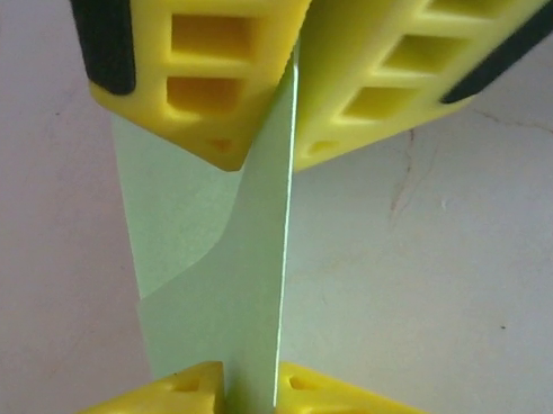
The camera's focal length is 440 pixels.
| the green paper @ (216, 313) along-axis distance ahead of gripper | 0.03 meters |
